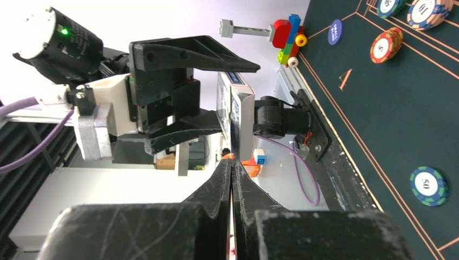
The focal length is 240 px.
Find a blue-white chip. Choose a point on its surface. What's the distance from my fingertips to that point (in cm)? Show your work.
Where the fingertips would meet: pixel (230, 174), depth ~ 14.8 cm
Blue-white chip: pixel (429, 186), depth ~ 26.5 cm
Forward = object depth - fingertip depth = 26.5 - 14.8 = 11.7 cm
Right of the fingertips ~ 22.6 cm
Down from the fingertips ~ 3.5 cm
Straight-line distance = sqrt(forward**2 + right**2 + down**2) = sqrt(11.7**2 + 22.6**2 + 3.5**2) = 25.7 cm
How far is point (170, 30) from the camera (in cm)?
67.4
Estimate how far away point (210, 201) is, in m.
0.08
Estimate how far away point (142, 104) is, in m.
0.23
